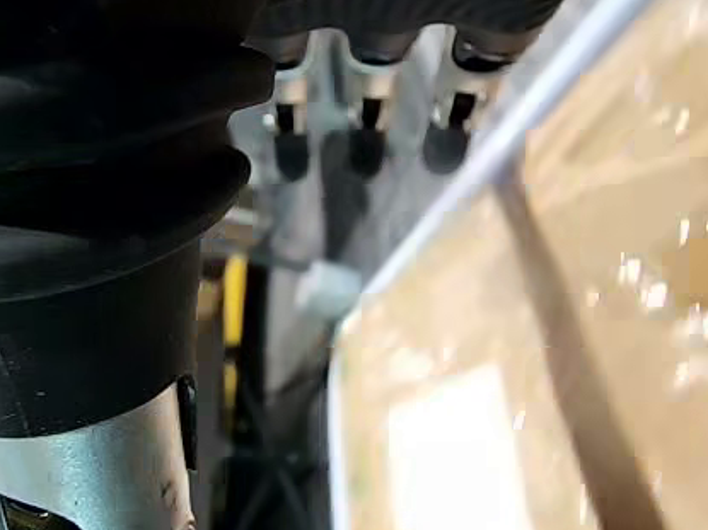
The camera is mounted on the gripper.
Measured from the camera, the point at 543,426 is 15.8 cm away.
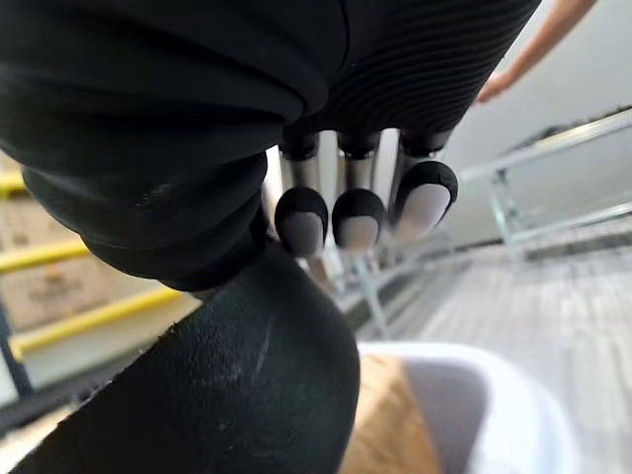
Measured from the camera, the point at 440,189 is 10.1 cm away.
